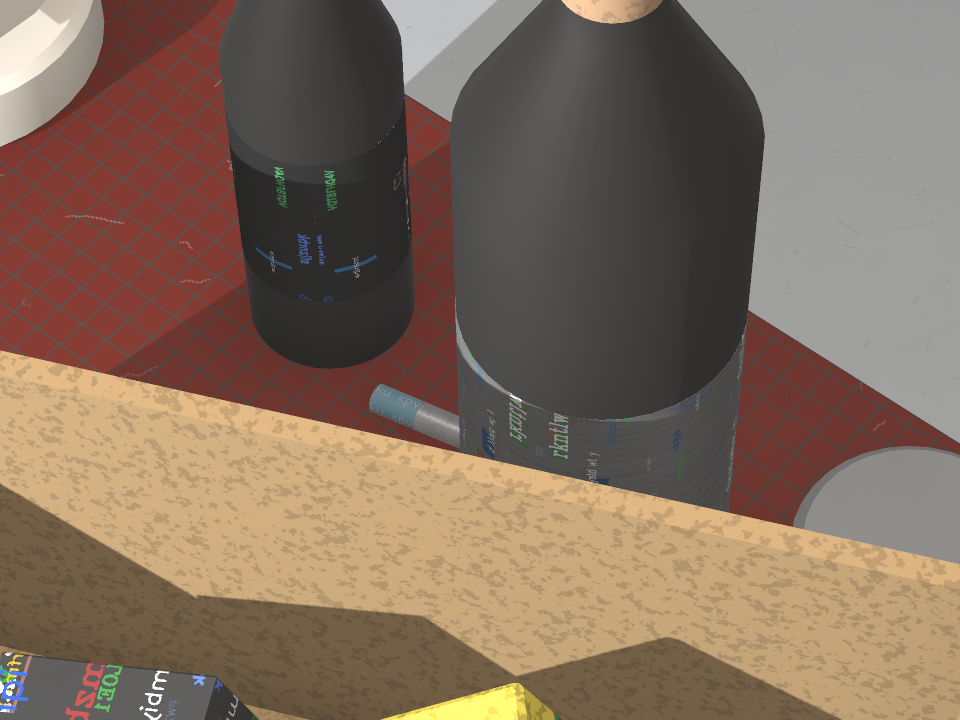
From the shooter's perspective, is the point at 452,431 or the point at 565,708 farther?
the point at 452,431

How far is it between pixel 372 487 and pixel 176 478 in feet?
0.212

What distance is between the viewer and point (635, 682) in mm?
926

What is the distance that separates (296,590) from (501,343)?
0.115m

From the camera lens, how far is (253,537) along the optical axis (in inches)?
36.16

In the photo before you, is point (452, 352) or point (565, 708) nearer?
point (565, 708)

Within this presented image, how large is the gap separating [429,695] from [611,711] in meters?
0.062

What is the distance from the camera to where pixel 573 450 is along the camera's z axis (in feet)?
2.963

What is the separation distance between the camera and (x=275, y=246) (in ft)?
3.409

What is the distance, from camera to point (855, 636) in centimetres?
87.1

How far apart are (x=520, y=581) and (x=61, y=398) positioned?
144 mm

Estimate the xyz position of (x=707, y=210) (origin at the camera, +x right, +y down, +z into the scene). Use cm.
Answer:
(6.2, -4.1, 82.8)

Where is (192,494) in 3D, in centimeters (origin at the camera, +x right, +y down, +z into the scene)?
(-8.6, 4.0, 90.8)

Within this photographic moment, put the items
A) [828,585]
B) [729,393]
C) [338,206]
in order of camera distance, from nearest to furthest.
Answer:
[828,585] < [729,393] < [338,206]

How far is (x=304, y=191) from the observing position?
1.008m

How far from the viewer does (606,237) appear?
2.700 feet

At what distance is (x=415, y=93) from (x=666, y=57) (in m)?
1.232

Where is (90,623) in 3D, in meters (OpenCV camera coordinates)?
(-0.127, 0.086, 0.992)

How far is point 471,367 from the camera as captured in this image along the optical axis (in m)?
0.908

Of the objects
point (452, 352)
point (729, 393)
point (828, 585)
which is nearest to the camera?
point (828, 585)

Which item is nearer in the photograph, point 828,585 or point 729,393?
point 828,585

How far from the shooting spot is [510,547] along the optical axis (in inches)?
34.76

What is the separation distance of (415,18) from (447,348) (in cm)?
100.1
